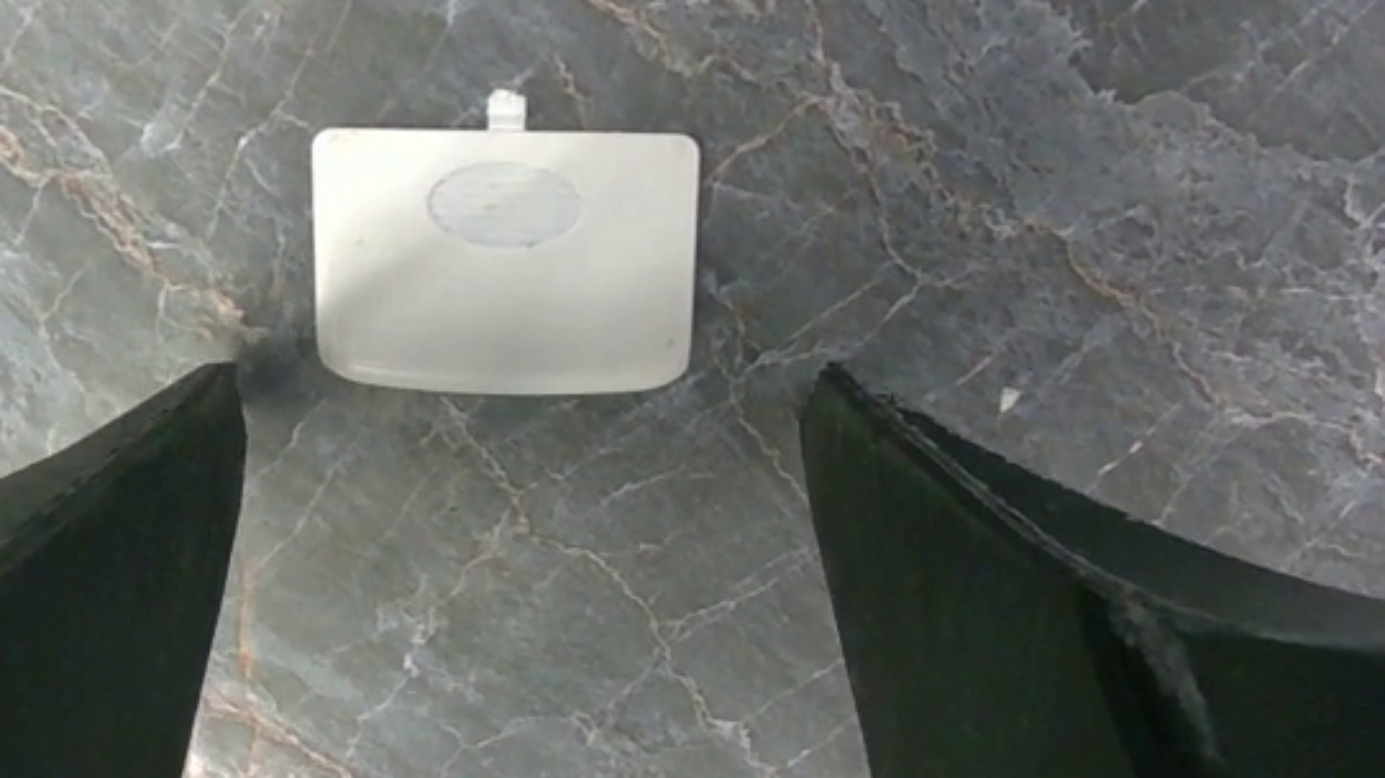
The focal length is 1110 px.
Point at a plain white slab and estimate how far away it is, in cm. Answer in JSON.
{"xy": [505, 241], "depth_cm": 14.3}
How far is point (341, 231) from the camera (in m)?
0.14
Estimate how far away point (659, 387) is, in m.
0.15
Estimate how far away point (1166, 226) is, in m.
0.14
